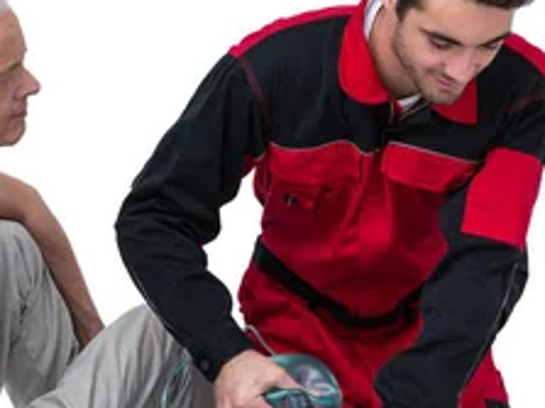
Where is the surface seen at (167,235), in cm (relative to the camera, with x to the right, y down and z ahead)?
(-20, 6, 354)

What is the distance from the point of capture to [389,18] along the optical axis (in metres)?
3.51

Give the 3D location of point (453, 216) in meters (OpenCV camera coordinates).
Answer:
(0.35, 0.02, 3.55)

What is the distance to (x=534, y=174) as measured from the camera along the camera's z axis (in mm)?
3583

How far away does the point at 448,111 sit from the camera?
11.8ft

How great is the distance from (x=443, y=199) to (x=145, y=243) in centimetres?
61

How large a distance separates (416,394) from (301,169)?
56cm

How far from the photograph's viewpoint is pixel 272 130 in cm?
363

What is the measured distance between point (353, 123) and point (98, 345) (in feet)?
2.29

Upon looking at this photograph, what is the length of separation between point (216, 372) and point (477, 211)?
1.93 ft

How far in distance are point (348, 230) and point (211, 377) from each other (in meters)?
0.46

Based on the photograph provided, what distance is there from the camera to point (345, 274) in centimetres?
381

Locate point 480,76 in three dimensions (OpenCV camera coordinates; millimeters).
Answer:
(405, -248, 3611)

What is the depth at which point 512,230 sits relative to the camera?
352 centimetres

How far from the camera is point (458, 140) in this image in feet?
11.8

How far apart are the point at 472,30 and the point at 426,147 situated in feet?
1.29

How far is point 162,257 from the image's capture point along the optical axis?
352 centimetres

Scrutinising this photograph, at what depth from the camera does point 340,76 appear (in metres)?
3.59
